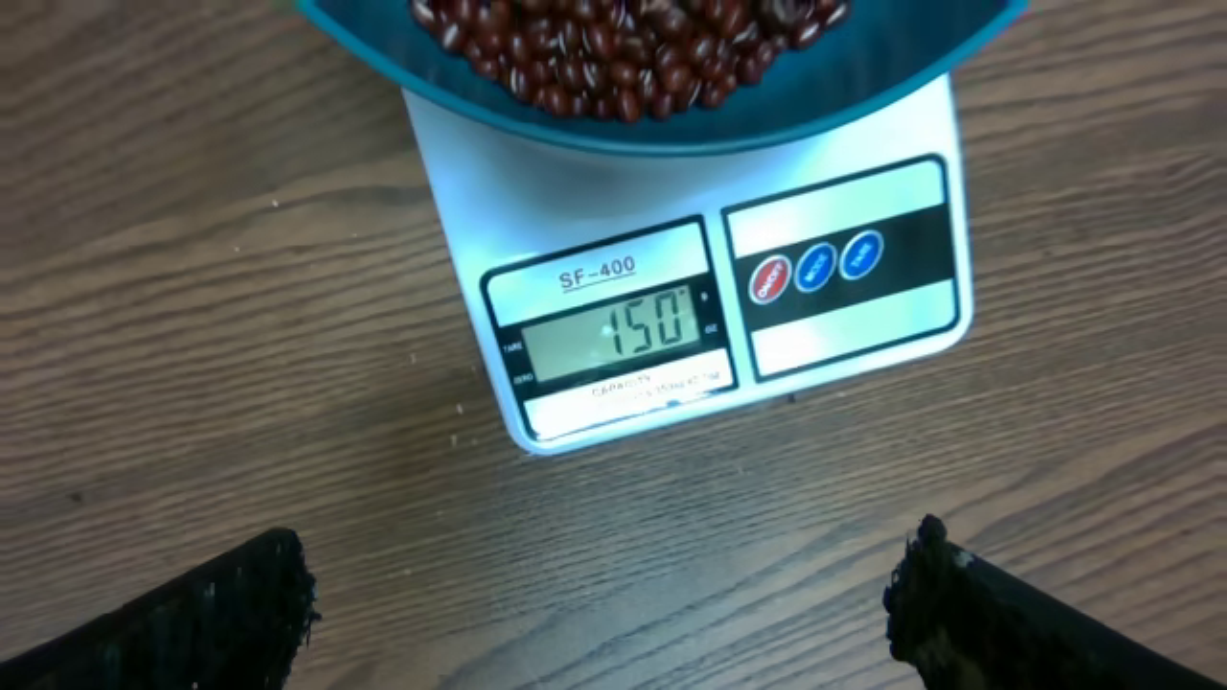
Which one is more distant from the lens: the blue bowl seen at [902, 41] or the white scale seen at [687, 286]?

The white scale.

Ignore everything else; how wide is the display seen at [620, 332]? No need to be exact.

2 cm.

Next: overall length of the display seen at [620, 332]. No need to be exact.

5 cm.

